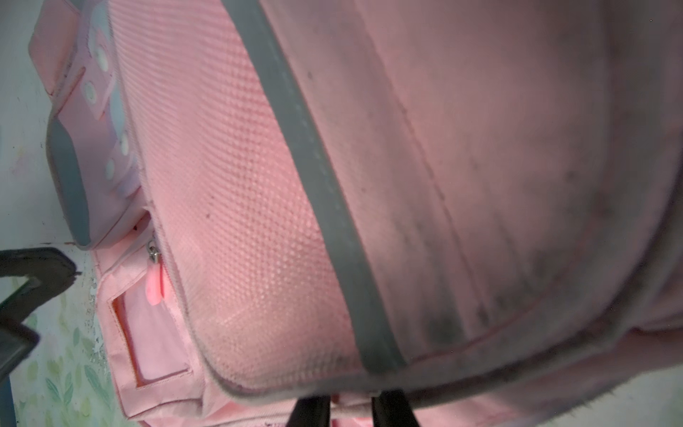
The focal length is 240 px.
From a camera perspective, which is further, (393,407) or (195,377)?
(195,377)

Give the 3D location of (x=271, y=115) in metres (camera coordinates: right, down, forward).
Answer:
(-0.019, -0.025, 0.060)

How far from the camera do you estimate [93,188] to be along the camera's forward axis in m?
0.187

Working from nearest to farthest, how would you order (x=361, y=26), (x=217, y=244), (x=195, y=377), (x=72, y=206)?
(x=361, y=26) → (x=217, y=244) → (x=195, y=377) → (x=72, y=206)

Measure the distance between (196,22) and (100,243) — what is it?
202 millimetres

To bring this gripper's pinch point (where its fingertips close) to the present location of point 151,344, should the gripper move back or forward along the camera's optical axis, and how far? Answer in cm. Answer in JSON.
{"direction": "forward", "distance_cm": 9.4}

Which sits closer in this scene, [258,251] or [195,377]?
[258,251]

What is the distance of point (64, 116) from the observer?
201 mm

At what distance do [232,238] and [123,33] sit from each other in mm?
101

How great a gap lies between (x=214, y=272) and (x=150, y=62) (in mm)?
80

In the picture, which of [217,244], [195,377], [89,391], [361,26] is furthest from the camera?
[89,391]

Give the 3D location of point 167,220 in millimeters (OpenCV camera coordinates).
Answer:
(-76, -1, 101)

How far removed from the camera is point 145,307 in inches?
7.17

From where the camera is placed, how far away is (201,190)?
3.28 inches

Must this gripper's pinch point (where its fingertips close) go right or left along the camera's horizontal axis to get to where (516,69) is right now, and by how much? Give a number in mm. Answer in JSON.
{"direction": "right", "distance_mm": 39}

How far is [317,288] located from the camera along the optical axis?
72mm

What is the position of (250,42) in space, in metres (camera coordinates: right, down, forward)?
(-0.024, -0.042, 0.059)

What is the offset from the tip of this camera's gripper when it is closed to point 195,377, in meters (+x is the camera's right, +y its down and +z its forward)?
(-0.102, 0.047, 0.068)

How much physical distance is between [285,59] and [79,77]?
0.235 metres

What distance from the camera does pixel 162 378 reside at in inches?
7.33

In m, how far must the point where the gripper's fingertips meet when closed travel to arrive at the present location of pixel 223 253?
0.059

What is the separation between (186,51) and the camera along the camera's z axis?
0.076 meters

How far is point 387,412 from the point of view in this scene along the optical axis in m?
0.064

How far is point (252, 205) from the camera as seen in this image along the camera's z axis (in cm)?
7.0

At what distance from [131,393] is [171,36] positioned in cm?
24.6
